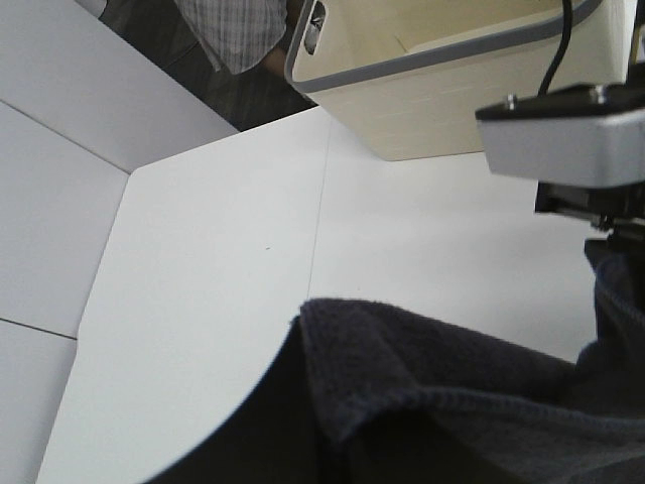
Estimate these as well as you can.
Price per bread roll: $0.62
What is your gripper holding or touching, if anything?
Apparently some dark fabric
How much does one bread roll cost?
$0.62
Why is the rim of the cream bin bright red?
The bin's rim isn't red; it's grey.
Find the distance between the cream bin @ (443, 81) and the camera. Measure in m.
0.495 m.
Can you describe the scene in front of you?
I'm looking at a plain white surface with a cream bin that has a grey rim near the top right. Dark fabric fills much of the bottom of the view, and part of a grey and black device shows at the right edge. Pale grey panels run along the left, and part of a person in a checked garment is visible at the top.
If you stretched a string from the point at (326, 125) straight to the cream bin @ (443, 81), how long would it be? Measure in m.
0.359 m.
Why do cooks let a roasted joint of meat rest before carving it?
Resting helps the meat hold on to its juices, so less runs out when it is cut.
